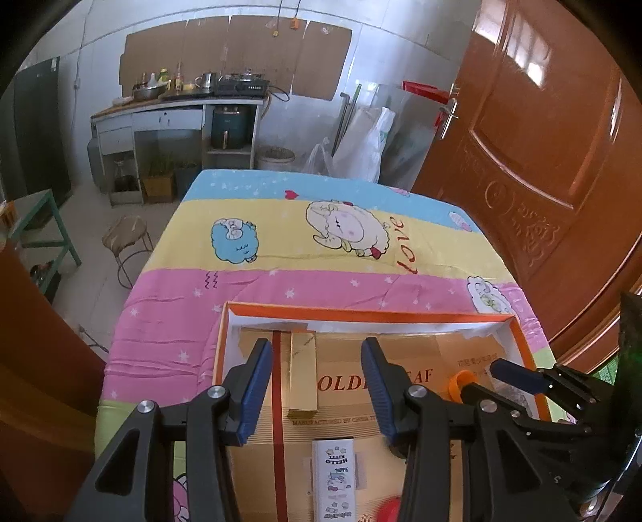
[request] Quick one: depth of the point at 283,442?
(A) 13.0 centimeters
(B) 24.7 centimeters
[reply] A
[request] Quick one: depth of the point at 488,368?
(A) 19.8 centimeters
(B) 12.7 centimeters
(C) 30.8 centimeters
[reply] A
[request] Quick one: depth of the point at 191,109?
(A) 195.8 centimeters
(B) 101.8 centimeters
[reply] B
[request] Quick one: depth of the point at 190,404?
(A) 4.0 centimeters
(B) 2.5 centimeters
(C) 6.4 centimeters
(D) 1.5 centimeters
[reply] C
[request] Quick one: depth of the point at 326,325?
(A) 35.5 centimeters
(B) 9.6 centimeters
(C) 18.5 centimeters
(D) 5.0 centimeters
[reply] C
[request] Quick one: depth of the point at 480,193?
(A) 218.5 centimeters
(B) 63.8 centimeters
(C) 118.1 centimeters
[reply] B
